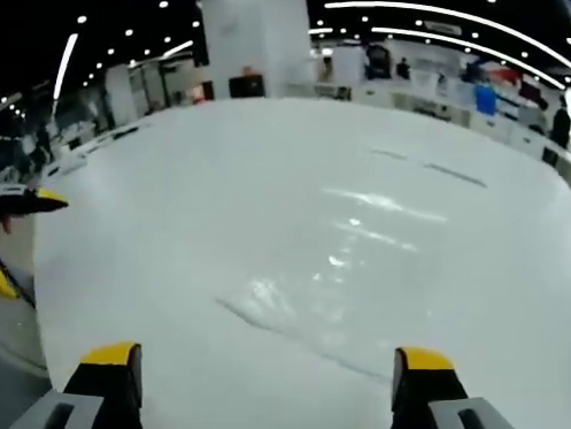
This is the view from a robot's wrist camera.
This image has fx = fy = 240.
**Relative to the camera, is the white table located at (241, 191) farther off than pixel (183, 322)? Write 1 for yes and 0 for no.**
1

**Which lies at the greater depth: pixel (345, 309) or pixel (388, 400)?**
Pixel (345, 309).

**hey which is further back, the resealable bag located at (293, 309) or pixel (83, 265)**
Pixel (83, 265).

